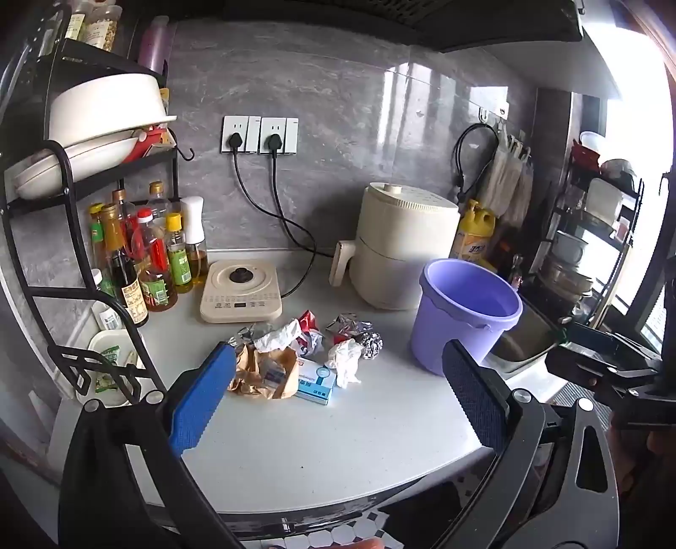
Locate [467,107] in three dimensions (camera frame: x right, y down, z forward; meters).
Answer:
(0.389, -0.488, 0.592)

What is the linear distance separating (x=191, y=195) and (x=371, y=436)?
0.615m

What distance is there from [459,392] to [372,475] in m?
0.272

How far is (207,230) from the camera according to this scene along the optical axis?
592mm

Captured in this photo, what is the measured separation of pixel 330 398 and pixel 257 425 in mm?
119

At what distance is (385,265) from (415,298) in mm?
115

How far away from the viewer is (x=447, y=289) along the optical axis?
0.498 m

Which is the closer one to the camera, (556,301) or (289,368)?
(289,368)

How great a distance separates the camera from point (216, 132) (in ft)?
1.574

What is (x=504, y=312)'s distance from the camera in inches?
16.07

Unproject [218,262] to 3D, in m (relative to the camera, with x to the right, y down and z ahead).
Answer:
(-0.302, -0.021, 0.613)

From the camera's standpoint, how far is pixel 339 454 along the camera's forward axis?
28.5 cm

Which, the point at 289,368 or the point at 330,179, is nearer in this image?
the point at 289,368

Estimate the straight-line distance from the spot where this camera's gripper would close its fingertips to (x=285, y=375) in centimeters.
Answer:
25.6

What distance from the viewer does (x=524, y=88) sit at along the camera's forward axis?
0.576 meters

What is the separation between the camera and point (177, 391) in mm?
70

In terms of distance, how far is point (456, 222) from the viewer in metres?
0.517

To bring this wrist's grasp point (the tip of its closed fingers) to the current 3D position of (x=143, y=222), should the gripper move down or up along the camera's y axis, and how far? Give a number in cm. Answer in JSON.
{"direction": "up", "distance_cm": 12.6}

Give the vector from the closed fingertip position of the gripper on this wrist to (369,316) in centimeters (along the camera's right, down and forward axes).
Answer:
(7.1, 6.5, 42.9)

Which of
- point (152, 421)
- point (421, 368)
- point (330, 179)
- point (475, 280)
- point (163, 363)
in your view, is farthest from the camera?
point (330, 179)

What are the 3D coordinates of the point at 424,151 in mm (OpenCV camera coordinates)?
(243, -333, 640)

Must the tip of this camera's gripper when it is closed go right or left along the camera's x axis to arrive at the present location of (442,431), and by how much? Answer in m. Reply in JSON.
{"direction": "right", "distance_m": 0.162}

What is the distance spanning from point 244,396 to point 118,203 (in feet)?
1.508

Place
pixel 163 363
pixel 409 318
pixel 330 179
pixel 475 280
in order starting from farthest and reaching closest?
pixel 330 179
pixel 409 318
pixel 475 280
pixel 163 363

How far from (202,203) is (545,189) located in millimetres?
1075

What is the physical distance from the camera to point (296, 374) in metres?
0.346

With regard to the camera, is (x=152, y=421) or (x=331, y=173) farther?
(x=331, y=173)
